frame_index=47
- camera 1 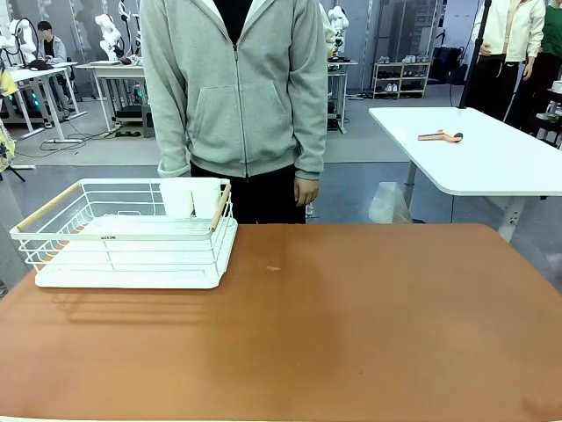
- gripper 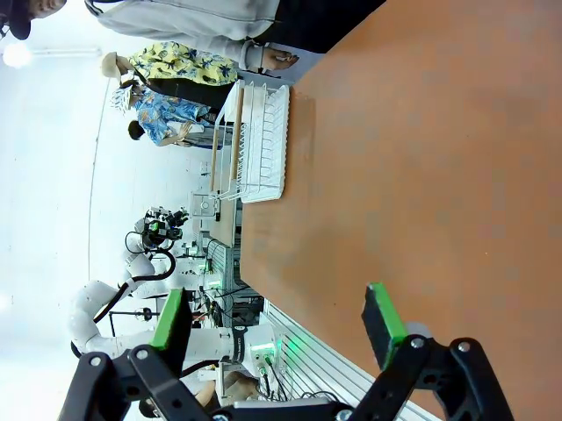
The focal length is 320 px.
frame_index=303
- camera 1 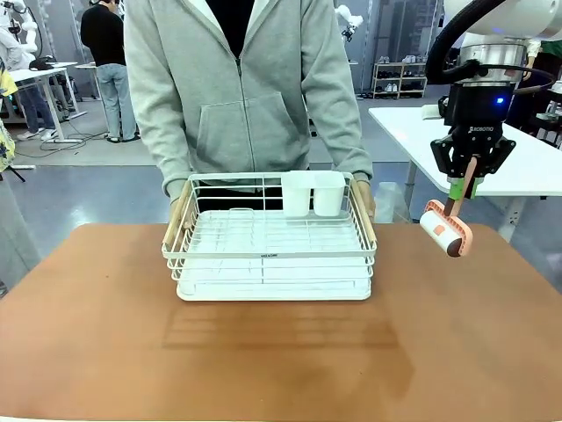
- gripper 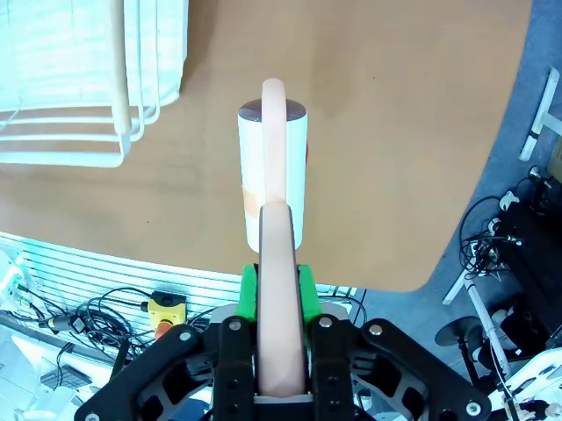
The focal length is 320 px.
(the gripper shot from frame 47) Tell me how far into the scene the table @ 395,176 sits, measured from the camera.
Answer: 0.42m.
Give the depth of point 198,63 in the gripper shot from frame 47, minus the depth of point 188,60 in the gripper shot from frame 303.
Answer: 1.47m.
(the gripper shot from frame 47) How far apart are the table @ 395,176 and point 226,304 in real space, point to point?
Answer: 1.86m.
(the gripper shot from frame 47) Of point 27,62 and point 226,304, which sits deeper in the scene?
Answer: Point 27,62.
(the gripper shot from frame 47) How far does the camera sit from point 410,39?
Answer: 0.39m.
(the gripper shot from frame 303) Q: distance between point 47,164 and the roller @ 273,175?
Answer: 0.42m.
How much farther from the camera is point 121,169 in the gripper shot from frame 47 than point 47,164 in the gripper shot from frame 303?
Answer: 3.97m.
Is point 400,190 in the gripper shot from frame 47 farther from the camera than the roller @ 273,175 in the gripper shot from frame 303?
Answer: Yes.
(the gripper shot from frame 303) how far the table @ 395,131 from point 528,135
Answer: 1.25m.
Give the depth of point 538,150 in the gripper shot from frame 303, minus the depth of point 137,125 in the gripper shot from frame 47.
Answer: -2.16m.
